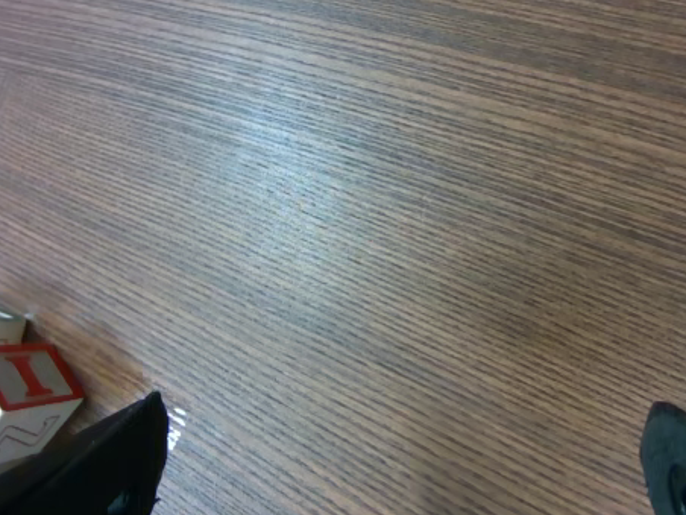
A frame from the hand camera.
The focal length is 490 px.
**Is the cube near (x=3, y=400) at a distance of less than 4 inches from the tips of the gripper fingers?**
Nope.

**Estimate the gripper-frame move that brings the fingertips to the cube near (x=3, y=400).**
5.2 inches left; 1.6 inches down; 2.0 inches forward.

